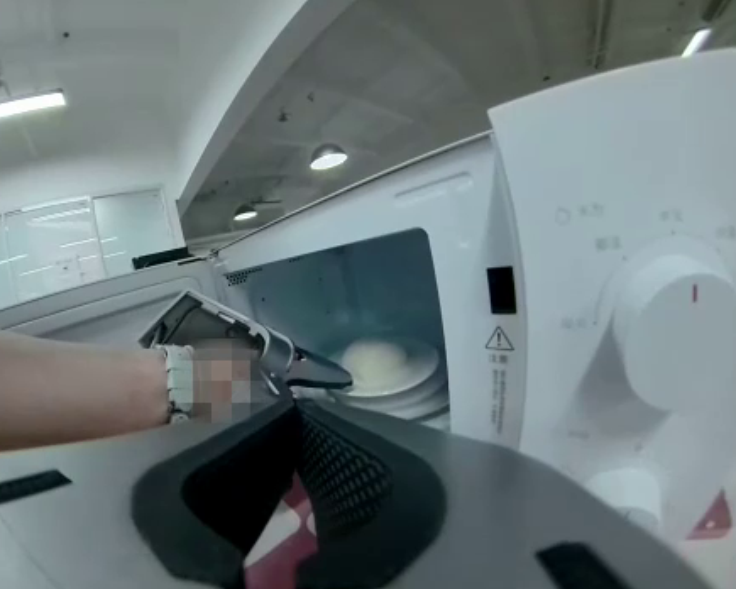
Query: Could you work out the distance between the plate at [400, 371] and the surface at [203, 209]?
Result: 5.37 metres.
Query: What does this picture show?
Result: An open white microwave with a plate holding something pale inside, seen from behind a gripper, with a person's arm reaching in from the left.
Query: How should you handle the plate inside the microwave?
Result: Grip the rim, keep it level
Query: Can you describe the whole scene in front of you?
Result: A white microwave with large control knobs on its right side stands open, and a plate with a pale, rounded item sits inside. A person's arm with a light-coloured wristband reaches in from the left beside a grey and black gripper. Behind it is an indoor space with a high ceiling, hanging lamps and glass panels.
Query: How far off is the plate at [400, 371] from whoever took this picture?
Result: 0.30 metres.
